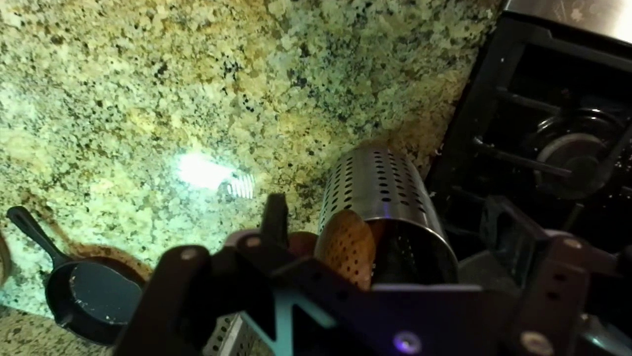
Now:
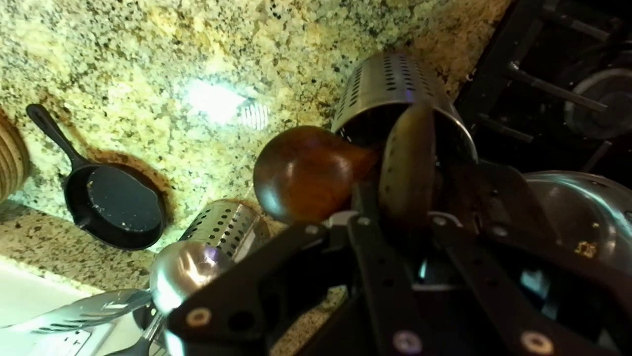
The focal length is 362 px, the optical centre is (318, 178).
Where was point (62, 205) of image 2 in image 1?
[43, 303]
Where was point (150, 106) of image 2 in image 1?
[132, 199]
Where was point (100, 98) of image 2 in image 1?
[82, 195]
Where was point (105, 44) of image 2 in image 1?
[87, 145]
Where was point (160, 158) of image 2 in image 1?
[143, 248]
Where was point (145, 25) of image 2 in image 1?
[125, 125]
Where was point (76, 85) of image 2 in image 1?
[58, 184]
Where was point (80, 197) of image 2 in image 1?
[62, 293]
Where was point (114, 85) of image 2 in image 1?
[95, 182]
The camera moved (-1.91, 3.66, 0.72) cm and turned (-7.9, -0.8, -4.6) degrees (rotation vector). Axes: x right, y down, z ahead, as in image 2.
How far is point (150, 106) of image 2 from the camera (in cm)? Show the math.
Same point in image 1: (132, 199)
Lens distortion: small
With the camera's turn undone = (132, 199) rotated by (7.9, 0.8, 4.6) degrees = (138, 134)
Shift in y = 134 - 106 = 28 px
Pixels from centre = 134 - 178 = -44 px
Depth = (focal length * move down - pixels from centre * move ahead) / shift = (362 * 3.66 - (-44) * 0.72) / 28 = (1324.92 - (-31.68)) / 28 = 1356.6 / 28 = 48.4 cm
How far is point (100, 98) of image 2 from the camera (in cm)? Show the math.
Same point in image 1: (82, 195)
Lens distortion: small
With the camera's turn undone = (82, 195) rotated by (7.9, 0.8, 4.6) degrees = (89, 126)
Shift in y = 126 - 98 = 28 px
Pixels from centre = 126 - 178 = -52 px
Depth = (focal length * move down - pixels from centre * move ahead) / shift = (362 * 3.66 - (-52) * 0.72) / 28 = (1324.92 - (-37.44)) / 28 = 1362.36 / 28 = 48.7 cm
